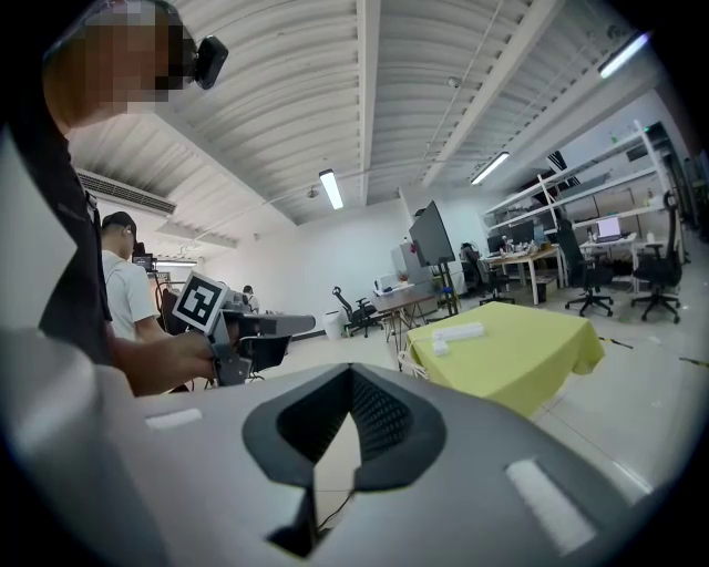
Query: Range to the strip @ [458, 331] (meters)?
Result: From where the picture was taken, the strip @ [458, 331] is about 0.608 m away.
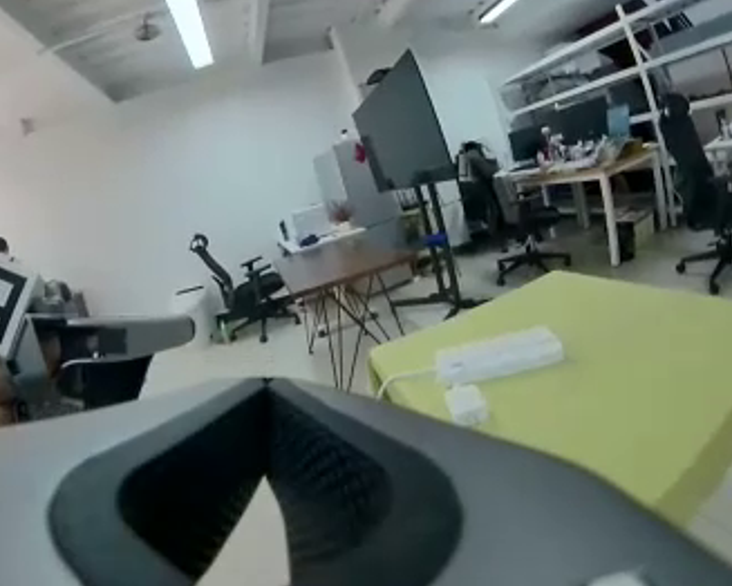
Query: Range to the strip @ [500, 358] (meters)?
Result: From where the picture was taken, the strip @ [500, 358] is about 0.598 m away.
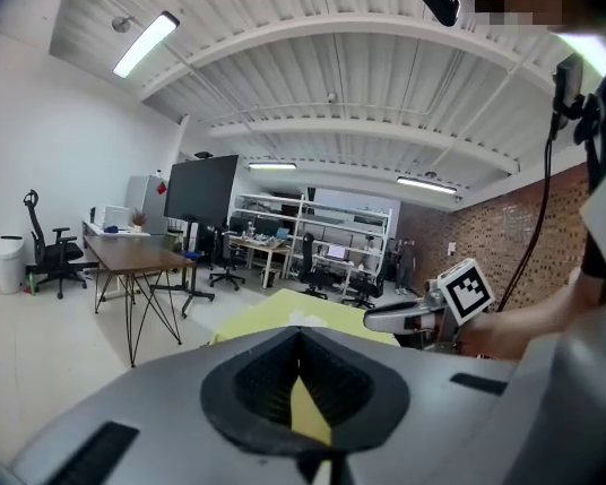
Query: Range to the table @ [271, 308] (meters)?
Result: From where the picture was taken, the table @ [271, 308] is about 0.702 m away.
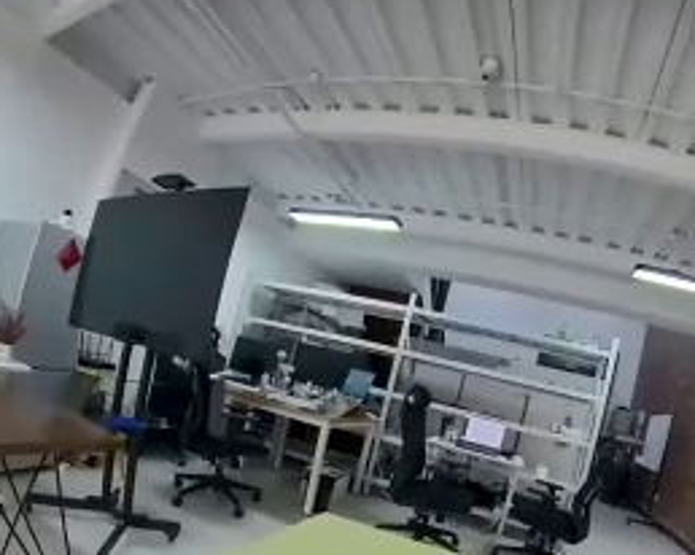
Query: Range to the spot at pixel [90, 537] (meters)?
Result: From where the picture was taken, the spot at pixel [90, 537] is about 1.651 m away.
